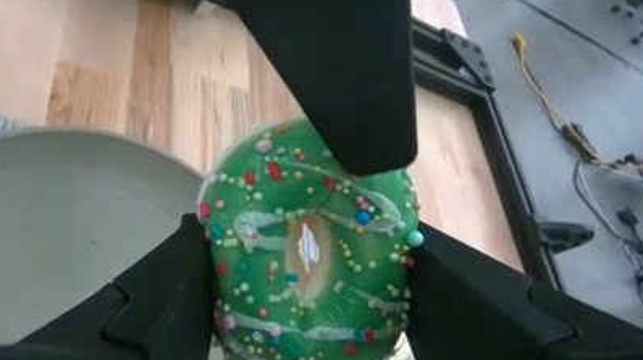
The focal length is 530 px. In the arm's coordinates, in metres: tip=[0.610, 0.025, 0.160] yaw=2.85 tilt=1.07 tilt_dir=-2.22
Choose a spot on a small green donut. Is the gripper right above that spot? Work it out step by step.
Small green donut: pixel (310, 254)
Where the gripper would land: (304, 233)
Error right in the picture ≈ -0.009 m
Error up in the picture ≈ -0.010 m
Picture right, in the arm's axes = (cos(yaw), sin(yaw)) = (cos(2.85), sin(2.85)) = (-0.958, 0.287)
Picture up, in the arm's axes = (-sin(yaw), cos(yaw)) = (-0.287, -0.958)
Move = error right * picture right + error up * picture up = -0.009 * (-0.958, 0.287) + (-0.010) * (-0.287, -0.958) = (0.011, 0.007) m
Goal = tip + move = (0.610, 0.025) + (0.011, 0.007) = (0.621, 0.032) m
Distance to move = sqrt(0.011^2 + 0.007^2) = 0.013 m
Lined up (within 0.02 m)? 0.013 < 0.02, so yes
